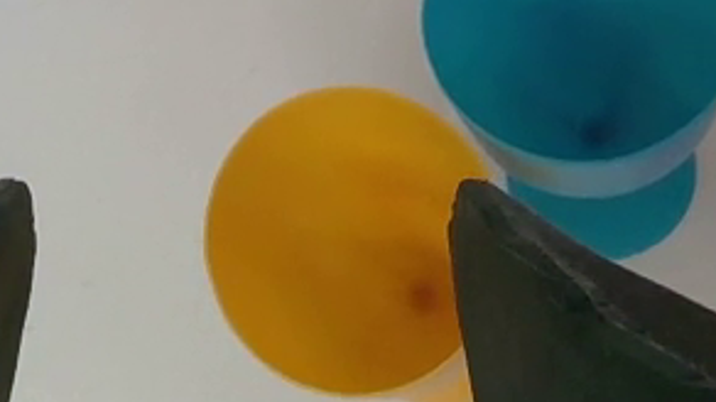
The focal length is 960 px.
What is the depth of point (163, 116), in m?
0.48
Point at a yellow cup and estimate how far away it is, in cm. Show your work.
Pixel: (327, 224)
Edge pixels: (332, 392), (354, 89)
Size in the image = sqrt((354 - 332)**2 + (392 - 89)**2) = 304 px
Real size ~ 8.2 cm
Distance = focal length * real size / size in the image = 960 * 8.2 / 304 = 25.9 cm
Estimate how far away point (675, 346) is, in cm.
8.3
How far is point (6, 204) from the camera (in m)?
0.13
